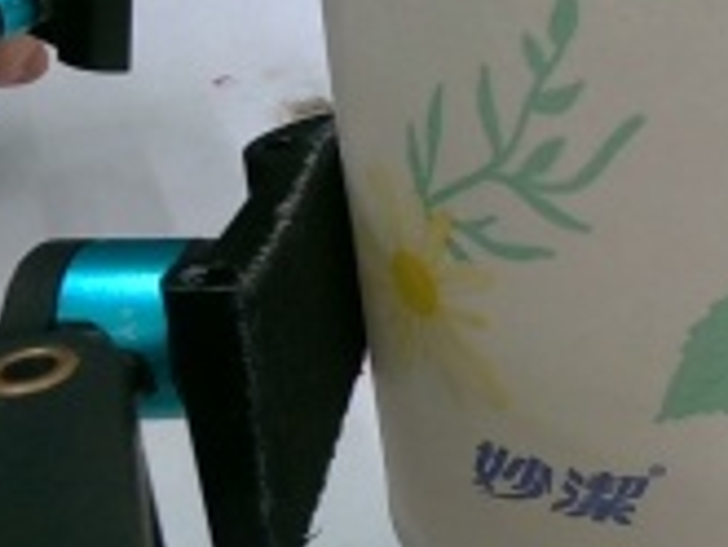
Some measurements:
How far apart, point to point, are point (x=218, y=359) and the flower-printed paper cup near (x=664, y=103), in inches? 1.5
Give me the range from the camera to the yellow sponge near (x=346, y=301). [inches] Yellow sponge not found.
